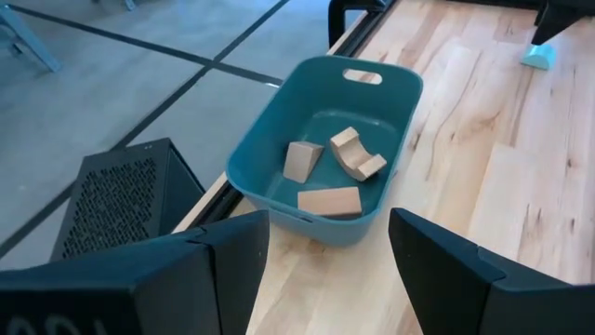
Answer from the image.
camera to point 172,113 distance pls
In centimetres, please. Reply in plain English. Answer: 178 centimeters from the camera.
Is the distance from the camera to point 4,237 greater than the distance to the teal tub at pixel 320,140? True or false? Answer: true
How far back from the lens is point 91,145? In centimetres, please. Reply in plain English. Answer: Close to 170 centimeters.
I want to know how far point 112,13 is from the camera. In centimetres, please. Reply in plain English. Answer: Looks like 277 centimeters.
Is point 72,39 at a shallower depth than point 9,105? True or false? Answer: false
